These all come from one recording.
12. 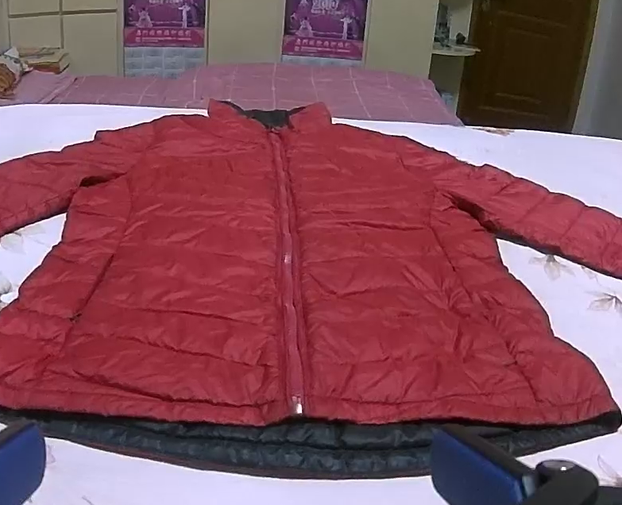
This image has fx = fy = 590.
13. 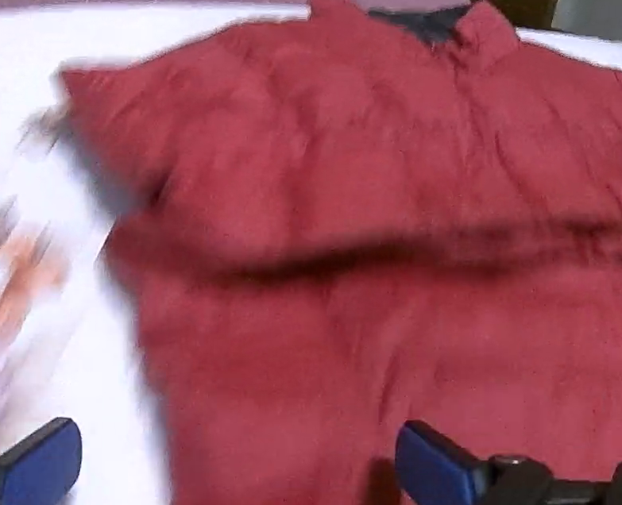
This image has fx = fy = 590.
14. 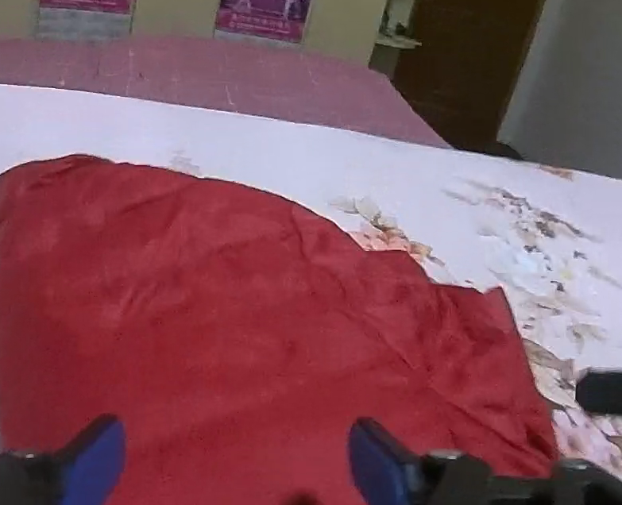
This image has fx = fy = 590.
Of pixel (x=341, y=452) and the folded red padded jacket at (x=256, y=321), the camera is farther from the folded red padded jacket at (x=256, y=321).
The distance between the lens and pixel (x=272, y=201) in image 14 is 330 millimetres.
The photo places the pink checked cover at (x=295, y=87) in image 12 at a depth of 2029 millimetres.
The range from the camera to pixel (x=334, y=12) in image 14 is 2465 millimetres.
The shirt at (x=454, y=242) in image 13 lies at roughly 219 millimetres from the camera.
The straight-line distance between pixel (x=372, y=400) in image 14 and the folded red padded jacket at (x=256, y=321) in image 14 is 58 millimetres.
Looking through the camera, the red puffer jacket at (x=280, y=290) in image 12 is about 491 millimetres away.
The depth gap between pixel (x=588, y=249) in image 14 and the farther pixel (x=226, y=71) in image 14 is 1110 millimetres.
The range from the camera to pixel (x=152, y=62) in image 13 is 297 millimetres.
